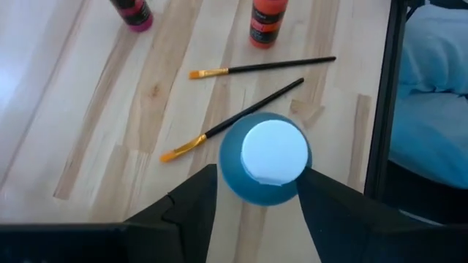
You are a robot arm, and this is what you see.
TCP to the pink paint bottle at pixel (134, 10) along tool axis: 186 mm
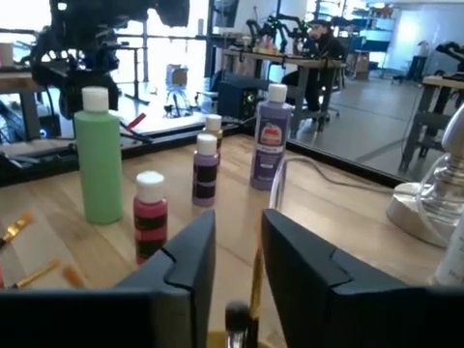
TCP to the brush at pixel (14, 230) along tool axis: 219 mm
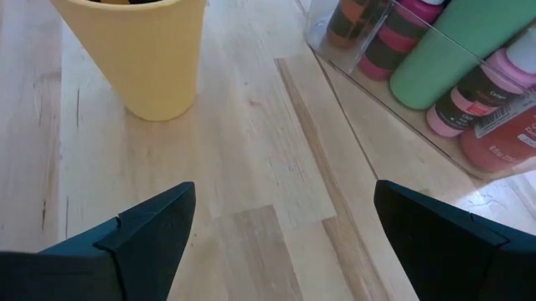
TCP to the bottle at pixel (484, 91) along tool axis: 108 mm
